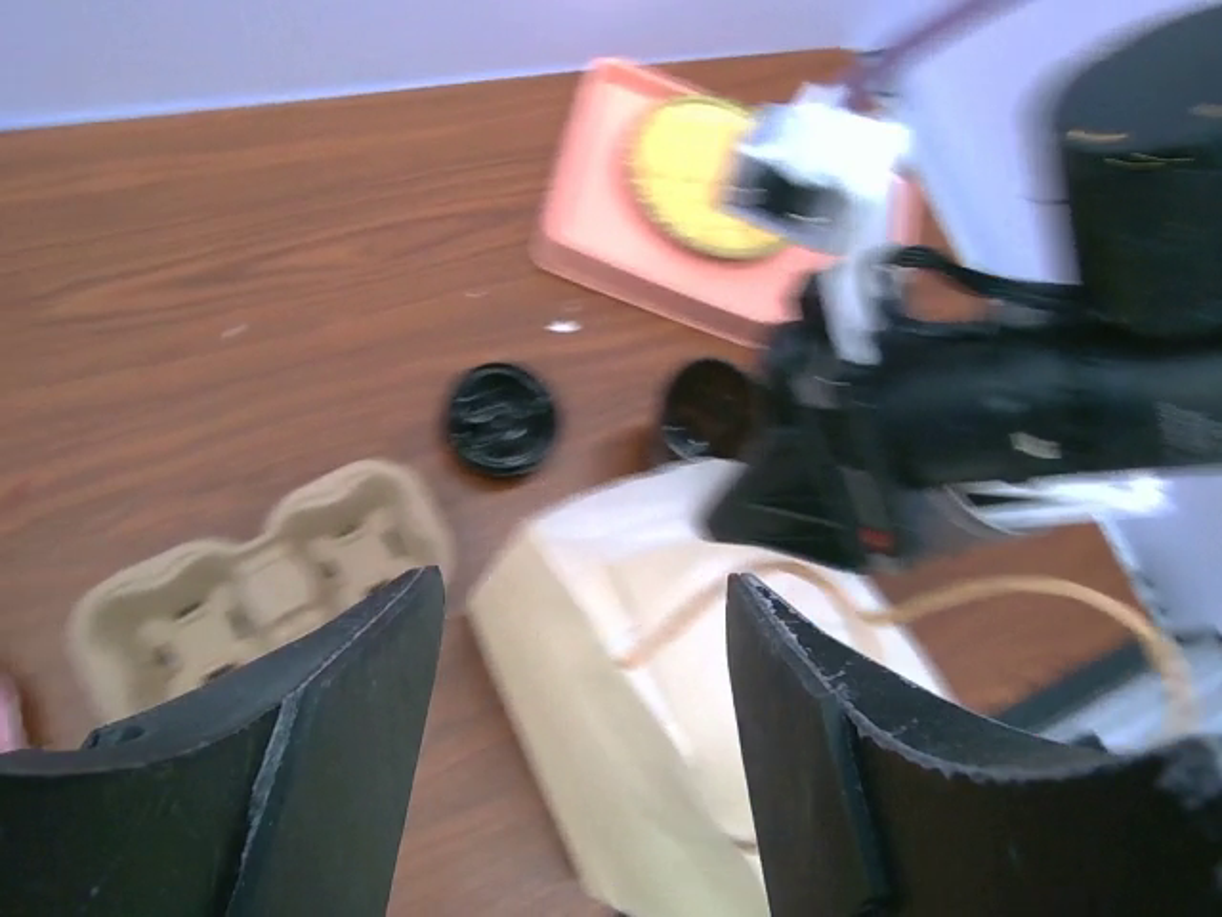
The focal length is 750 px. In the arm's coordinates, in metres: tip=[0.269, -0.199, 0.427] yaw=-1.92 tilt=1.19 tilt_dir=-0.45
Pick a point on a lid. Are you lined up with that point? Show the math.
Lid: at (503, 421)
Spot straight below the gripper: (465, 688)
Error right in the picture ≈ 0.015 m
Error up in the picture ≈ 0.199 m
Picture right, in the arm's axes = (cos(yaw), sin(yaw)) = (cos(-1.92), sin(-1.92)) = (-0.342, -0.940)
Picture up, in the arm's axes = (-sin(yaw), cos(yaw)) = (0.940, -0.342)
Move = error right × picture right + error up × picture up = 0.015 × (-0.342, -0.940) + 0.199 × (0.940, -0.342) = (0.182, -0.082) m
Target = tip + move = (0.269, -0.199) + (0.182, -0.082) = (0.451, -0.281) m
Length of the move = √(0.182² + (-0.082)²) = 0.200 m
Lined up (within 0.02 m)? 0.200 ≥ 0.02, so no
